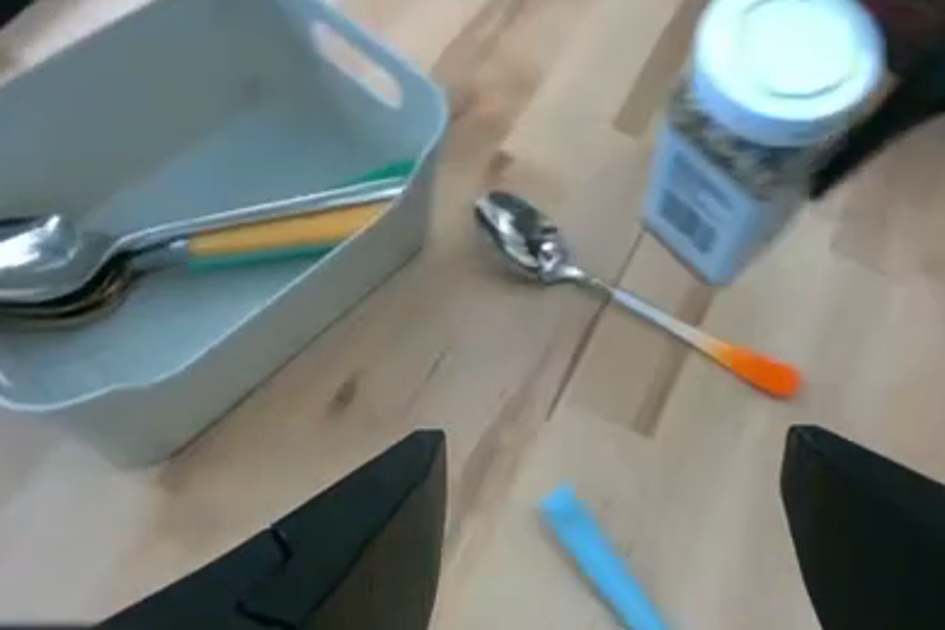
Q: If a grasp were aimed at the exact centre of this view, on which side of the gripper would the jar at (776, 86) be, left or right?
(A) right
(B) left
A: (A) right
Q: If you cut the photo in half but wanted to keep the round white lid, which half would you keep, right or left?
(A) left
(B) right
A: (B) right
